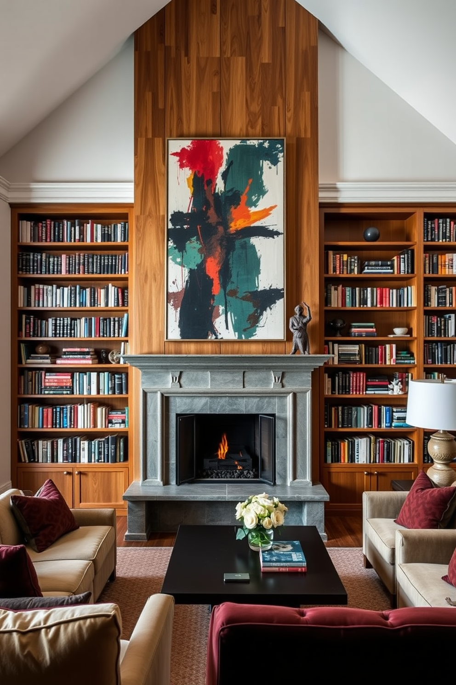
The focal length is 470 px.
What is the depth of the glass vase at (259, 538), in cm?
245.3
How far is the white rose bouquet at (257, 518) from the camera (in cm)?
244.3
